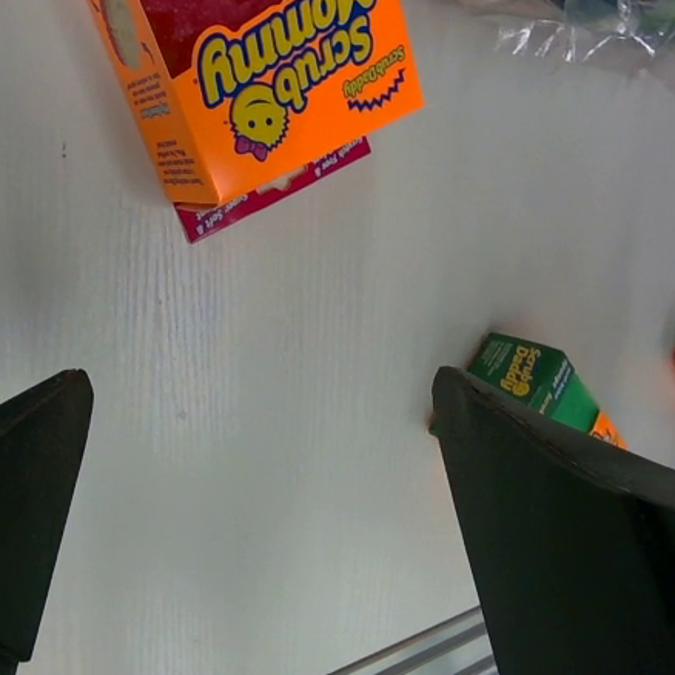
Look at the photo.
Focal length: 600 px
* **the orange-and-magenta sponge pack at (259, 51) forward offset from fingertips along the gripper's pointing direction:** 4.5 inches
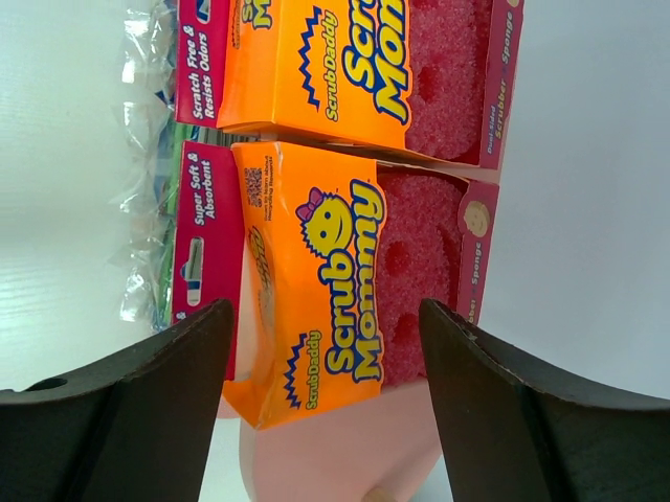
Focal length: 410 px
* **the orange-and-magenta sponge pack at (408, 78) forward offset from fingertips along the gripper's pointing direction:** 3.0 inches
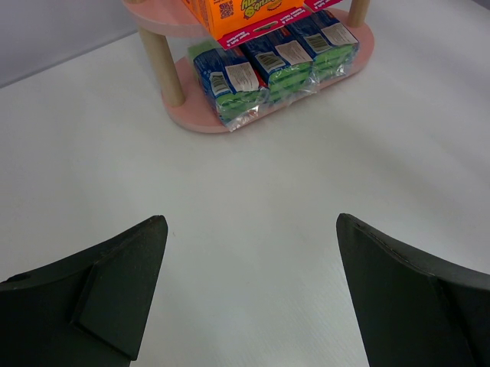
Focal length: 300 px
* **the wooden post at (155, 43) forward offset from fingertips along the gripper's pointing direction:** 10.8 inches
